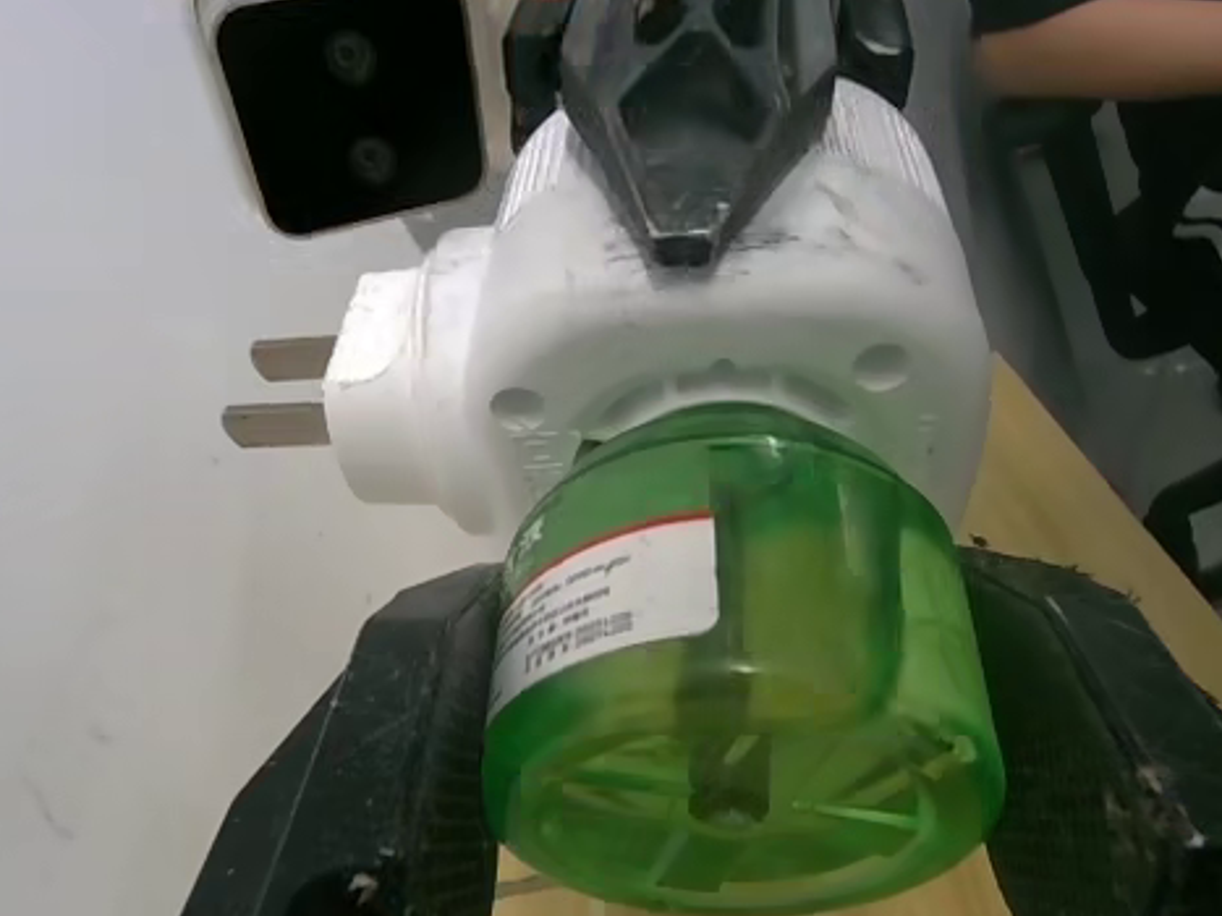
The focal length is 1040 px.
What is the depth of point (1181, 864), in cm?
6.1
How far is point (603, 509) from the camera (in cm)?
8.4
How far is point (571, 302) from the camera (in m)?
0.093
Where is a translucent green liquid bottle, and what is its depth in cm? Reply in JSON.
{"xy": [741, 707], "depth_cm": 7.0}
